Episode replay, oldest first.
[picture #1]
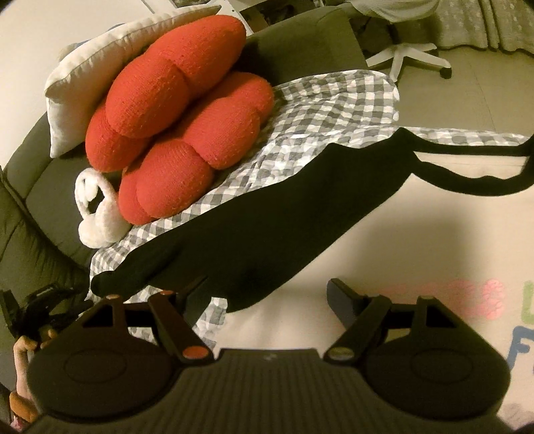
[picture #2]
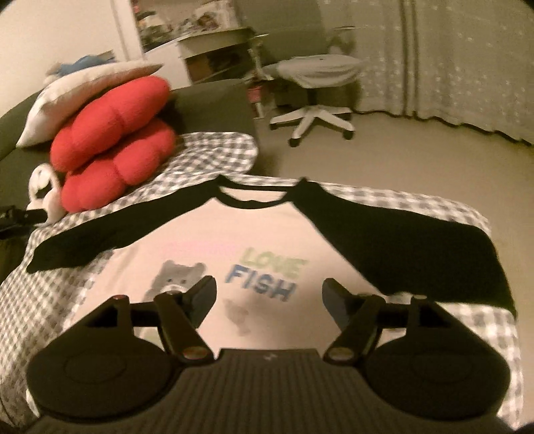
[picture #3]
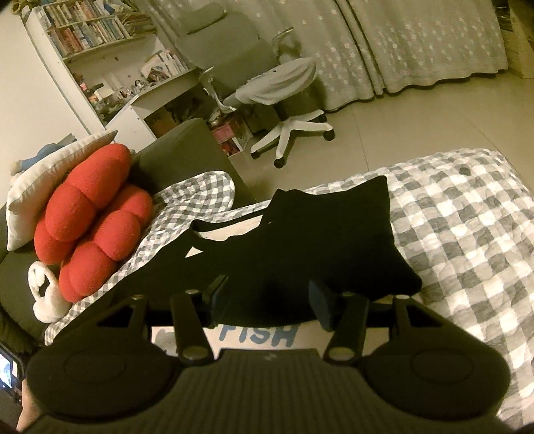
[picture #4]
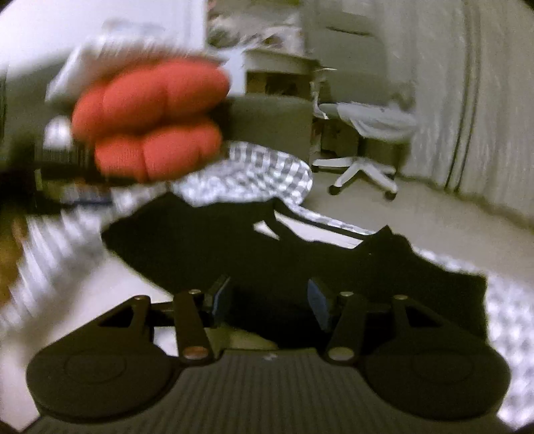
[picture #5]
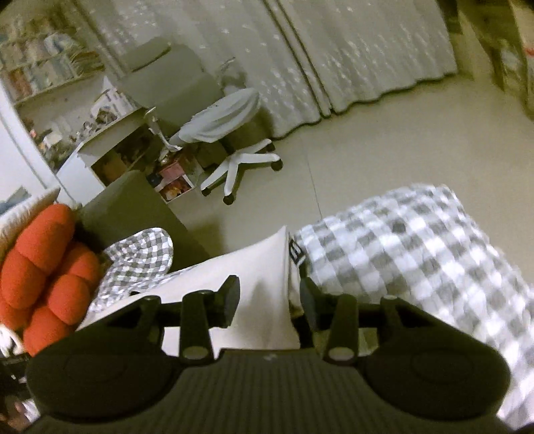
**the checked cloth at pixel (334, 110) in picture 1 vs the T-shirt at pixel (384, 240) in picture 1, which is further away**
the checked cloth

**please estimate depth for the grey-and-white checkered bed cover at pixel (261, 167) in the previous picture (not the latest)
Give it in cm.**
53.3 centimeters

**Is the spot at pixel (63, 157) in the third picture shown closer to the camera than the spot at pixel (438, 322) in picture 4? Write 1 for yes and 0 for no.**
0

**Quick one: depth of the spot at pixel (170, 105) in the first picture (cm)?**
28.6 centimeters

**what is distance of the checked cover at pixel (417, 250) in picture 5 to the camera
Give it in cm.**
18.4 centimeters

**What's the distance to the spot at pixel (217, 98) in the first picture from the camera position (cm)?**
33.0 centimeters

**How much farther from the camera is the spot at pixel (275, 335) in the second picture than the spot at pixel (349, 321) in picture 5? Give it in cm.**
14.0 centimeters

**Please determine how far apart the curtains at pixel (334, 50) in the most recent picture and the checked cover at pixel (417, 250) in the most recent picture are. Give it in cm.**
149.2 centimeters

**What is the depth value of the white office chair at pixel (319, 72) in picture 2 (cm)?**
98.4 centimeters

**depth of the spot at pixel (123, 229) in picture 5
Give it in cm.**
53.6 centimeters

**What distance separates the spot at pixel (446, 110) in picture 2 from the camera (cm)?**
119.9 centimeters

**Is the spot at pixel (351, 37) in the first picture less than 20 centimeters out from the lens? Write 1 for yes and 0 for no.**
0

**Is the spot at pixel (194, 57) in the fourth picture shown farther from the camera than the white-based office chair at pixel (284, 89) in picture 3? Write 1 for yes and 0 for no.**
0

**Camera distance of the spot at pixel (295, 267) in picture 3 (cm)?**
21.5 centimeters

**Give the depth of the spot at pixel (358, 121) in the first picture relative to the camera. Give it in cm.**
33.5 centimeters

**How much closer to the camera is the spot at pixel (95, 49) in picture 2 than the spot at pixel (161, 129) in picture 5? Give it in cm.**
45.5 centimeters

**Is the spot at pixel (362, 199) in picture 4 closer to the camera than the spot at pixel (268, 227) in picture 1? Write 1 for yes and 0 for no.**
0

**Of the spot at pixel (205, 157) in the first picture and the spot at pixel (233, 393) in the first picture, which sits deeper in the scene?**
the spot at pixel (205, 157) in the first picture

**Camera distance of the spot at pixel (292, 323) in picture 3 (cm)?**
18.6 centimeters

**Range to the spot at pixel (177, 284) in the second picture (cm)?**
27.4 centimeters

